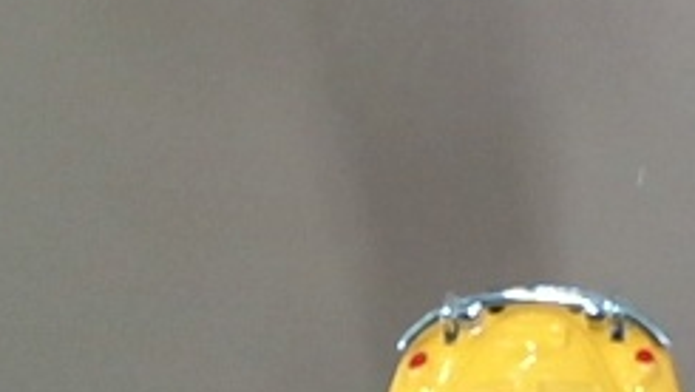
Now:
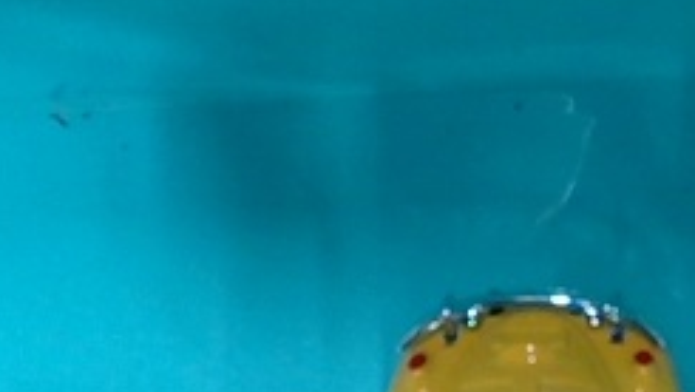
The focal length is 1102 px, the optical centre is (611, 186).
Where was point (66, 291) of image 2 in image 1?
out of view
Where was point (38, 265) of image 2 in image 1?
out of view
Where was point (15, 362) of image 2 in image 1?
out of view
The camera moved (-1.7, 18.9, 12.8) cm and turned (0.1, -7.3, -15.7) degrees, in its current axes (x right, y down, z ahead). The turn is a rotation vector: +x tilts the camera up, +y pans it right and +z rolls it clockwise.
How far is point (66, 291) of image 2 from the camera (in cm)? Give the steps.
Match in image 1: out of view, so can't triangulate
Depth ≈ 19.8 cm
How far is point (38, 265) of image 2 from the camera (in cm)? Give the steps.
Match in image 1: out of view, so can't triangulate
Depth ≈ 19.9 cm
